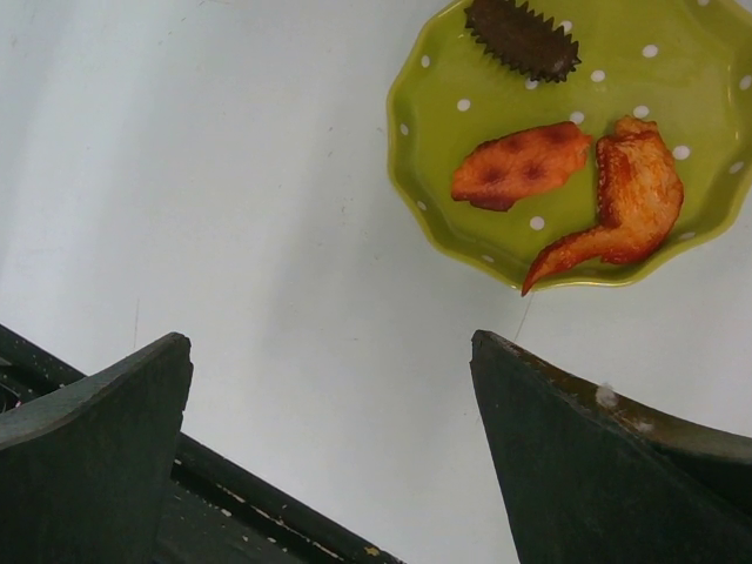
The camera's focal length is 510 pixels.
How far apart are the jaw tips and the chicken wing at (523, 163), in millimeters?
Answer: 179
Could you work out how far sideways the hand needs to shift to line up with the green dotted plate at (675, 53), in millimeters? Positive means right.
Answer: 185
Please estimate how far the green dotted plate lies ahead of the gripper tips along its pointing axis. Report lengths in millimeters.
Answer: 186
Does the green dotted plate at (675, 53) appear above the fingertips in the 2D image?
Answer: yes
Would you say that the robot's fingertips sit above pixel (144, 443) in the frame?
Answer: yes
